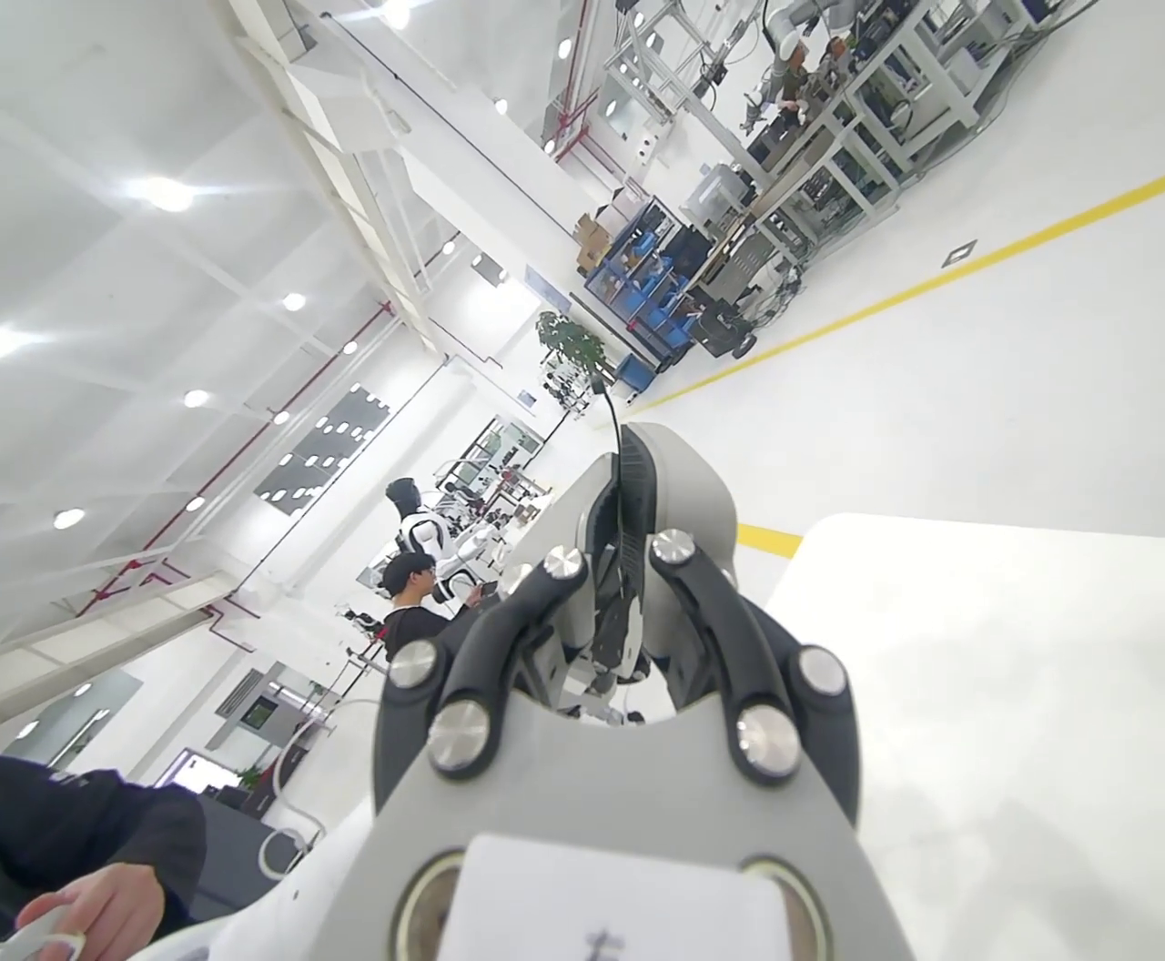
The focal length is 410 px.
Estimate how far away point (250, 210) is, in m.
4.80
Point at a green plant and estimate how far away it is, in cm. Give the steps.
Location: (560, 335)
Edge pixels: (538, 321), (606, 361)
Size in pixels = √((606 - 538)² + (361 - 321)²) = 79 px
Actual size ≈ 106.9 cm
Depth = focal length × actual size / size in pixels = 410 × 106.9 / 79 = 554.8 cm
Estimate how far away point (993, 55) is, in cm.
266.3
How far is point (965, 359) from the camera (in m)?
1.49
